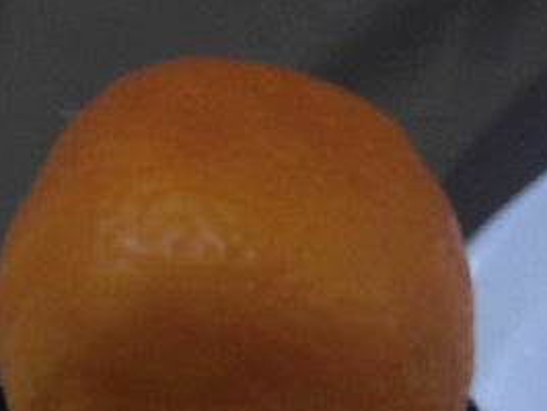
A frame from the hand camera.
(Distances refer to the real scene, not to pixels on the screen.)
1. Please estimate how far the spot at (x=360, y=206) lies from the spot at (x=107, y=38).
0.099 m.
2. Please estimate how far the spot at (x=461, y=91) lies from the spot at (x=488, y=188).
0.029 m.
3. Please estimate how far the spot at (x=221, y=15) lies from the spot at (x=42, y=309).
0.102 m.
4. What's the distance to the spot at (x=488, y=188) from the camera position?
0.249 m.
